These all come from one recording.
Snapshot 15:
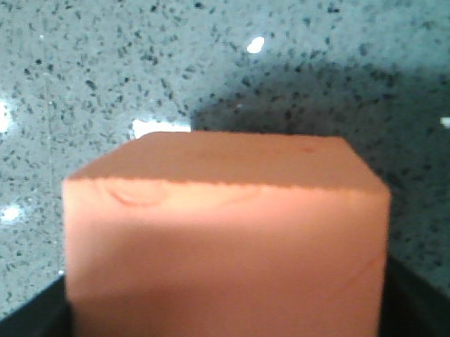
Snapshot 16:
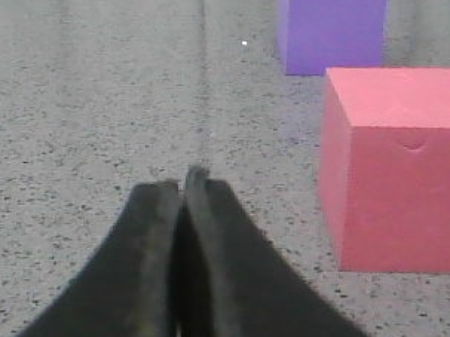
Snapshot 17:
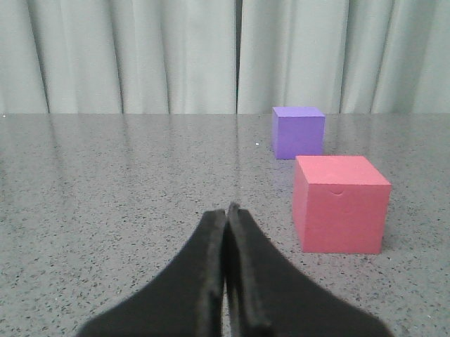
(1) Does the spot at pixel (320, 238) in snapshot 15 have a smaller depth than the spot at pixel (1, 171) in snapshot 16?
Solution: yes
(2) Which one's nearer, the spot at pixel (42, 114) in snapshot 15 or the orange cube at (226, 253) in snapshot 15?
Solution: the orange cube at (226, 253) in snapshot 15
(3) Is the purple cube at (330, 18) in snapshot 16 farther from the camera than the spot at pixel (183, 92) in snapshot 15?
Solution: yes
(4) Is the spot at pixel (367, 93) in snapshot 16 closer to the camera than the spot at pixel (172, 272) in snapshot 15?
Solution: no
